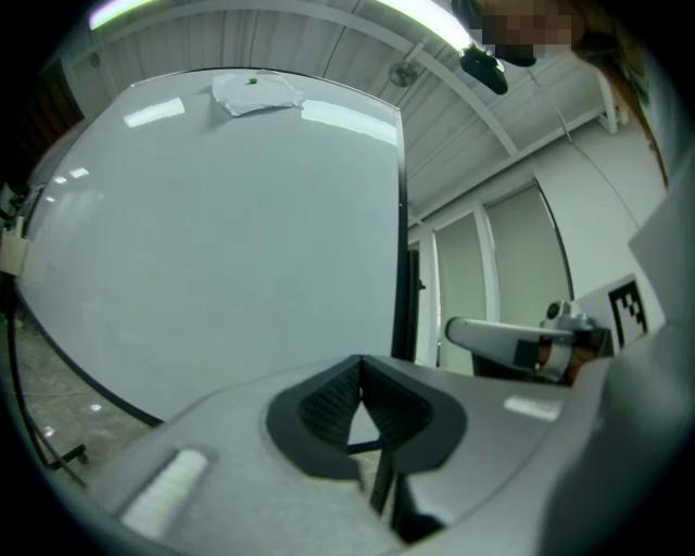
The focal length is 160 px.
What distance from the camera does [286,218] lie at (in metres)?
0.197

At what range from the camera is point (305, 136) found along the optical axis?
23.5 cm

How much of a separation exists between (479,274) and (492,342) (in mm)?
1965

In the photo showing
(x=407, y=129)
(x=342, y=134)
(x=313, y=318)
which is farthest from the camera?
(x=407, y=129)

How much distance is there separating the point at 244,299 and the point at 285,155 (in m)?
0.222

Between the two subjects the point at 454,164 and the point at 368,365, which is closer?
the point at 368,365

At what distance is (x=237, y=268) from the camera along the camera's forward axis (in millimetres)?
167

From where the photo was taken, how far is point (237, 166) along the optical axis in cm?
18.3

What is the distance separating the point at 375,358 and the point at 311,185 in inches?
9.23

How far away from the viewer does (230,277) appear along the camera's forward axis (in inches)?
6.41

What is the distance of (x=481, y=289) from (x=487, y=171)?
1317mm

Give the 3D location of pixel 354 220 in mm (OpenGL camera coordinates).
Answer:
(4, 80, -232)

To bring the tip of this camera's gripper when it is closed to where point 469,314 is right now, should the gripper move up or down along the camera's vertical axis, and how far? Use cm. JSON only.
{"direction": "down", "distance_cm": 37.8}

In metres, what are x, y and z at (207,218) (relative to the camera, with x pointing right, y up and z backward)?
(-0.182, 0.072, -0.161)

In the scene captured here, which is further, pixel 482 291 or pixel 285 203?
pixel 482 291

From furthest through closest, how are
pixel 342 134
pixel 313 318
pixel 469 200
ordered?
pixel 469 200
pixel 342 134
pixel 313 318

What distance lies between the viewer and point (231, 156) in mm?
182

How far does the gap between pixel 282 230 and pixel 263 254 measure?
0.127ft

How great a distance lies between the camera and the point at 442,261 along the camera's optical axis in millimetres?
2038

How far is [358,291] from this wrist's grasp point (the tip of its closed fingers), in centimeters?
10.8

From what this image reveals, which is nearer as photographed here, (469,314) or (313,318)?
(313,318)

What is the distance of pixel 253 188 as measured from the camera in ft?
0.615

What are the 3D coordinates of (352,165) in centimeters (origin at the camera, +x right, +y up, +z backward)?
(0.1, 19.3, -25.4)

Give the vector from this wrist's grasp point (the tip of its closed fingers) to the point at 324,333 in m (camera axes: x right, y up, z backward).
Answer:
(-0.041, -0.017, -0.078)

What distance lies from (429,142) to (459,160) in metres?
0.426

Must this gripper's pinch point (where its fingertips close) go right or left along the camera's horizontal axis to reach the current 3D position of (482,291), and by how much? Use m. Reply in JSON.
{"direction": "right", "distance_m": 1.394}

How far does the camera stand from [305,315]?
0.607 ft
